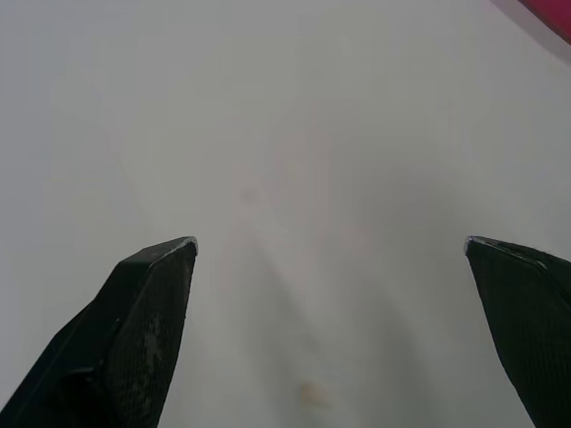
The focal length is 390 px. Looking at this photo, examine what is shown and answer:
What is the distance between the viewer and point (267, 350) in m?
0.147

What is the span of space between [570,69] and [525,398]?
0.150 metres

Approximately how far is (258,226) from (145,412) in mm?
101

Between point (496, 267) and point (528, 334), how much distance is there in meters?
0.017

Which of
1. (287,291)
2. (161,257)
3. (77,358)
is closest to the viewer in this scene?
(77,358)

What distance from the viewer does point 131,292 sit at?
67mm

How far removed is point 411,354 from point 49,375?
0.108 metres

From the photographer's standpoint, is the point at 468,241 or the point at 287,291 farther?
the point at 287,291

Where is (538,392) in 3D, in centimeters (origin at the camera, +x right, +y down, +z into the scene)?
(4.7, 3.3, 7.1)

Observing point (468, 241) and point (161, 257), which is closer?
point (161, 257)

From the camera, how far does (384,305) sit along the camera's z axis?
0.462ft

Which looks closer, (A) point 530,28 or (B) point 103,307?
(B) point 103,307

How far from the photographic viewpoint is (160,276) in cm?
7.7

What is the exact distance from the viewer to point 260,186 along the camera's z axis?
6.69 inches

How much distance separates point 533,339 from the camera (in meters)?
0.072

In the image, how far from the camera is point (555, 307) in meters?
0.066

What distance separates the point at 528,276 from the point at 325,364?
0.086m

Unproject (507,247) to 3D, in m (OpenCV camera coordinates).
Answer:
(0.050, 0.007, 0.086)

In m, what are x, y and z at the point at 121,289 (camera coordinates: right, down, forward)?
(-0.028, 0.013, 0.068)

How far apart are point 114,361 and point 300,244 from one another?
0.104 m

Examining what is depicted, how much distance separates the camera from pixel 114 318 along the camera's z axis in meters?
0.062

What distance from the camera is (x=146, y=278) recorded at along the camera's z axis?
7.0 centimetres

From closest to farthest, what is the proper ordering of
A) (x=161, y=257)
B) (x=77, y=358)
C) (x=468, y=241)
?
(x=77, y=358) → (x=161, y=257) → (x=468, y=241)
